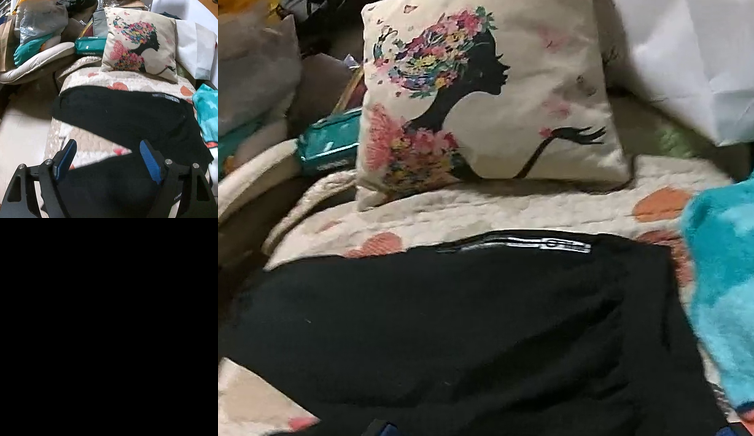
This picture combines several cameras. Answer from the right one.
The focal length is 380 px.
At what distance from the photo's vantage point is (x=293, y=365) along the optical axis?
1.004ft

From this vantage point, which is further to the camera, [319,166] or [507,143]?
[319,166]

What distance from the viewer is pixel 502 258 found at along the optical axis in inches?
13.91

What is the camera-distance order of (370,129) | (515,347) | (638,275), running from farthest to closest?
1. (370,129)
2. (638,275)
3. (515,347)

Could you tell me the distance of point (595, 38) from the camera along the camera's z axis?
47.8 cm

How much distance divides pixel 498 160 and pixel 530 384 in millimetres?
293

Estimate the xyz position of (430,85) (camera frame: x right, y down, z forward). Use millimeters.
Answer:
(-77, -177, 475)

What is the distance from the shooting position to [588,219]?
41.5 centimetres

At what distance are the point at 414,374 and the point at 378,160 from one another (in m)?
0.326

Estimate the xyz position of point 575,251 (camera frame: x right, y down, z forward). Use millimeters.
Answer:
(84, 31, 347)

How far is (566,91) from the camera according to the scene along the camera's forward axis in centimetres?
45.6

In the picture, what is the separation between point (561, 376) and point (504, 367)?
0.138 ft

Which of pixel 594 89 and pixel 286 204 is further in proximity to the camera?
pixel 286 204

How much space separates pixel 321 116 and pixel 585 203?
68.2cm

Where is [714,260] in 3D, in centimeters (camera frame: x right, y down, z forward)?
(17.6, 2.6, 25.5)

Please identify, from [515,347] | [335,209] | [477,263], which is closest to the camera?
[515,347]

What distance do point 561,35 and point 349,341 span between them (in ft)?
1.447

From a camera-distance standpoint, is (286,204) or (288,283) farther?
(286,204)

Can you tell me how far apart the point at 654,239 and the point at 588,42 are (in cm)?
29.4

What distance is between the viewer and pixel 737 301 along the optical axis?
0.213m

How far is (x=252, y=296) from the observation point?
16.72 inches

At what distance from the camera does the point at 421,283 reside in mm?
353

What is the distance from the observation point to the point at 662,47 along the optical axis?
1.499 feet
